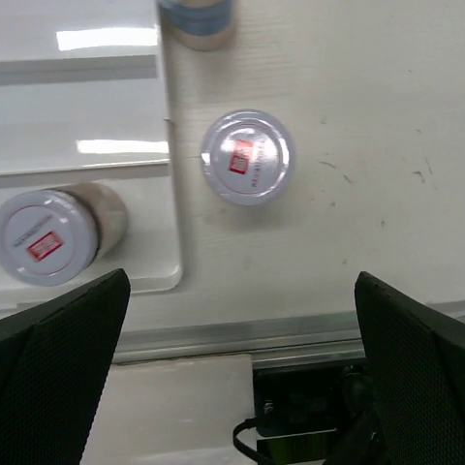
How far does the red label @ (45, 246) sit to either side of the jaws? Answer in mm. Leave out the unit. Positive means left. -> 128
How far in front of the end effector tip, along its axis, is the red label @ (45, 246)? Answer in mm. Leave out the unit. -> 63
